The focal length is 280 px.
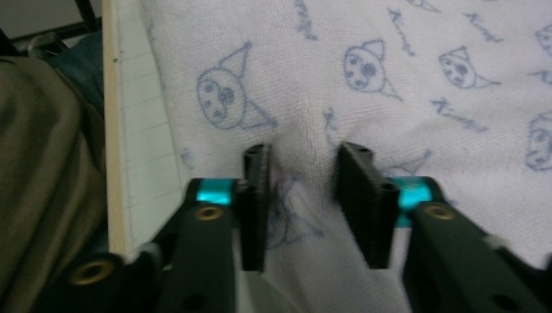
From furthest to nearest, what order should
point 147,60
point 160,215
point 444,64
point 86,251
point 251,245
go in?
point 86,251 > point 147,60 > point 444,64 > point 160,215 > point 251,245

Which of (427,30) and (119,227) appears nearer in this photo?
(119,227)

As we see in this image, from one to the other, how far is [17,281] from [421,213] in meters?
0.235

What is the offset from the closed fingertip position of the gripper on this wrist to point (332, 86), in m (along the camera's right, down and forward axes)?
(0.015, -0.036, 0.007)

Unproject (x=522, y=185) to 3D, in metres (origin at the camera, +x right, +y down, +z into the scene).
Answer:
(0.093, 0.011, 0.106)

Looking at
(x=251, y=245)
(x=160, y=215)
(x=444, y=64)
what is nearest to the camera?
(x=251, y=245)

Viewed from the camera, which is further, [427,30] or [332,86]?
[427,30]

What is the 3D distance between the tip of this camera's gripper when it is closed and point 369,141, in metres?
0.031

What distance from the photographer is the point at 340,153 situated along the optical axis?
0.342 ft

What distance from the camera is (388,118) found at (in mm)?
117

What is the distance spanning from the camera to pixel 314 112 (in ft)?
0.363

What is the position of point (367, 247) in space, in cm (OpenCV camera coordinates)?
(2.5, 2.5, 7.8)

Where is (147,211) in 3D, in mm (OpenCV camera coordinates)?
(-52, 23, 116)

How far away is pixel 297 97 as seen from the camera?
0.385ft

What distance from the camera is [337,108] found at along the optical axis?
11.5 centimetres

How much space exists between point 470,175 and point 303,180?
64 millimetres

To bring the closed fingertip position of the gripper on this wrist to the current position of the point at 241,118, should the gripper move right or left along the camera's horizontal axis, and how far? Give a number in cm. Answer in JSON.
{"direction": "left", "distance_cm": 2.3}

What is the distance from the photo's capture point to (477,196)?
0.339ft

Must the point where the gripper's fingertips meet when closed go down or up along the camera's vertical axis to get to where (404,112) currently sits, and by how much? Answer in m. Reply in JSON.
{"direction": "up", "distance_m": 0.025}

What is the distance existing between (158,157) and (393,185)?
10.0cm

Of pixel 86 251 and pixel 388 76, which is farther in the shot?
pixel 86 251

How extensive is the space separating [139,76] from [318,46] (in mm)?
102

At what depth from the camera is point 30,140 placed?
0.662 feet

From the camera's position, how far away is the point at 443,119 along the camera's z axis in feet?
0.390

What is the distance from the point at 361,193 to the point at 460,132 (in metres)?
0.064

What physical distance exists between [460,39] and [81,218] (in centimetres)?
27.2

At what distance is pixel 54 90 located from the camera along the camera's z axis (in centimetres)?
24.7
